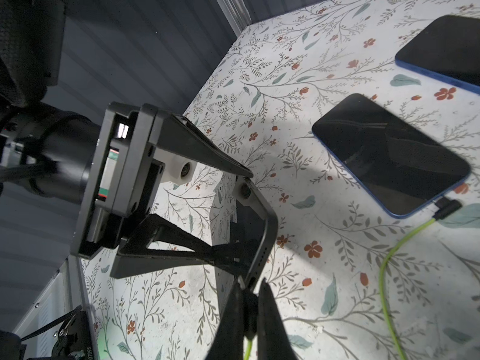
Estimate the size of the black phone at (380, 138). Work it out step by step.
True size ≈ 14.8 cm
Edge pixels: (343, 99), (436, 197)
Apparent size = sqrt((436 - 343)^2 + (197 - 99)^2) = 135 px
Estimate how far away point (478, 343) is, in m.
0.127
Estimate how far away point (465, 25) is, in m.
0.226
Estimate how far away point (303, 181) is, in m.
0.250
